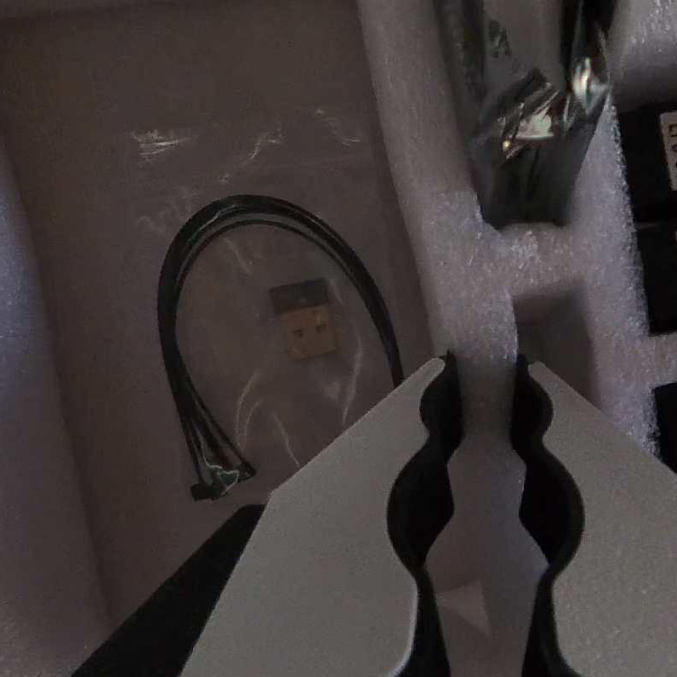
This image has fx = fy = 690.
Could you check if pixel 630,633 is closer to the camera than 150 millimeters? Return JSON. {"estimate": true}
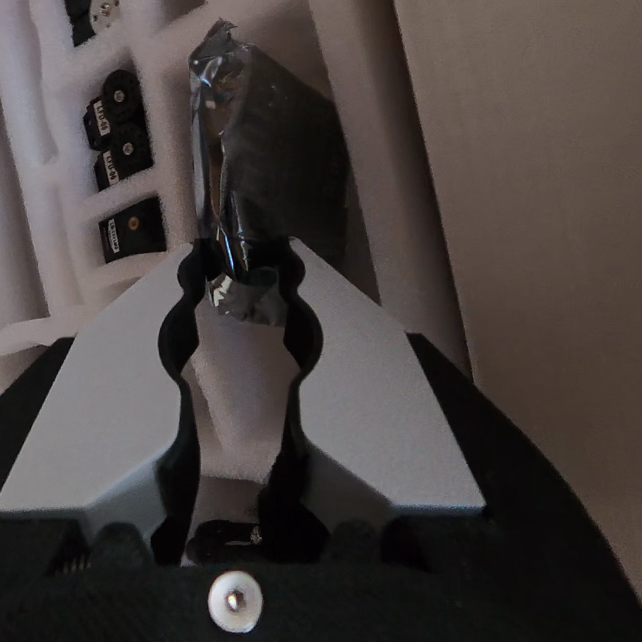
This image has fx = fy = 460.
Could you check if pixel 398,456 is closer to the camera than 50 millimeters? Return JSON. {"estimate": false}
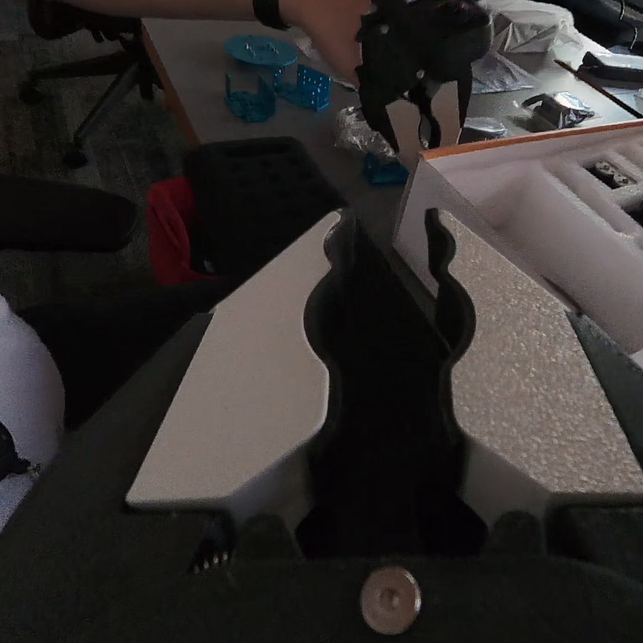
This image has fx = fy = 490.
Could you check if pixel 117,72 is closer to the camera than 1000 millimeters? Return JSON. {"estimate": false}
